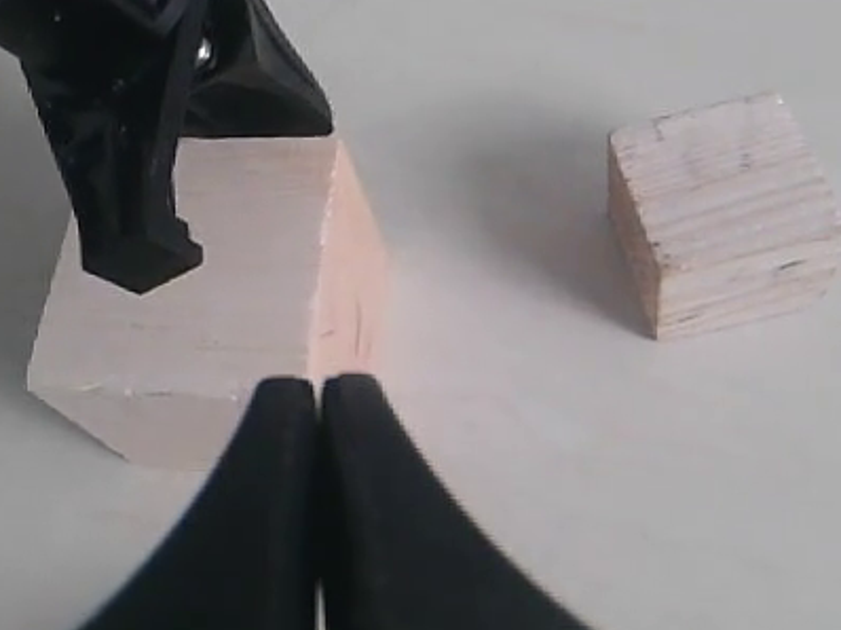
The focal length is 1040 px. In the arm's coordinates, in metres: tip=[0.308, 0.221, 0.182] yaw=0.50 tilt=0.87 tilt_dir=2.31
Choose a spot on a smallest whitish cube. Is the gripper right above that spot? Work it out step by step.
Smallest whitish cube: pixel (727, 225)
Spot straight below the gripper: (493, 608)
Gap right in the image ~ 0.075 m
Gap up in the image ~ 0.094 m
Image right, in the arm's axes = (cos(yaw), sin(yaw)) = (cos(0.50), sin(0.50)) = (0.878, 0.479)
Image up, in the arm's axes = (-sin(yaw), cos(yaw)) = (-0.479, 0.878)
Move = gap right * image right + gap up * image up = 0.075 * (0.878, 0.479) + 0.094 * (-0.479, 0.878) = (0.021, 0.118) m
Target = tip + move = (0.308, 0.221) + (0.021, 0.118) = (0.329, 0.339) m
Length of the move = sqrt(0.021**2 + 0.118**2) = 0.120 m
Lined up (within 0.02 m)? 0.120 >= 0.02, so no
